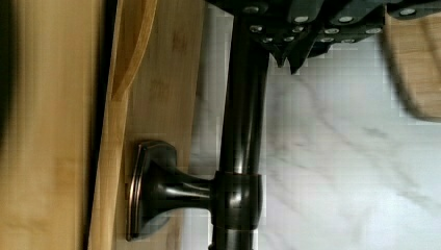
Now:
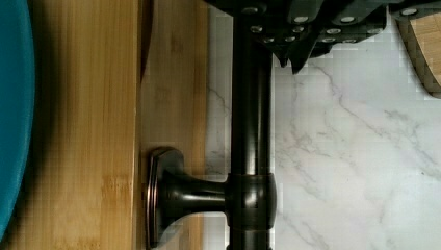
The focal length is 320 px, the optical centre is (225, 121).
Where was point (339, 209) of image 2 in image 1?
[312, 223]
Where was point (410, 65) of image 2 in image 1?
[393, 81]
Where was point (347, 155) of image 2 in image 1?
[324, 169]
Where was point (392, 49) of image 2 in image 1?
[377, 66]
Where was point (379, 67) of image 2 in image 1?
[362, 83]
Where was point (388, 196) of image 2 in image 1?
[362, 214]
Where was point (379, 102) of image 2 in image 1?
[359, 118]
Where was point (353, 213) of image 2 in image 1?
[325, 227]
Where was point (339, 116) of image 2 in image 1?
[319, 129]
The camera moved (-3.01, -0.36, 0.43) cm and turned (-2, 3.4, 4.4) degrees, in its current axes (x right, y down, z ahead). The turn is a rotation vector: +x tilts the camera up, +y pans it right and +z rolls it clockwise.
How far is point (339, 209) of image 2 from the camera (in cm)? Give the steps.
In image 1: (312, 223)
Lens distortion: small
Without the rotation = (312, 223) rotated by (2, -3.4, -4.4) degrees = (298, 203)
Disparity in x = 298 - 339 = -41 px
Pixels from centre = 298 - 225 = 73 px
Depth = (focal length * move right - pixels from centre * move ahead) / disparity = (320 * (-3.01) - 73 * 0.43) / (-41) = (-963.2 - 31.39) / (-41) = -994.59 / (-41) = 24.3 cm
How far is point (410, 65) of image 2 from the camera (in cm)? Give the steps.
In image 1: (393, 81)
Lens distortion: small
Without the rotation = (393, 81) rotated by (2, -3.4, -4.4) degrees = (366, 59)
Disparity in x = 366 - 410 = -44 px
Pixels from centre = 366 - 225 = 141 px
Depth = (focal length * move right - pixels from centre * move ahead) / disparity = (320 * (-3.01) - 141 * 0.43) / (-44) = (-963.2 - 60.63) / (-44) = -1023.83 / (-44) = 23.3 cm
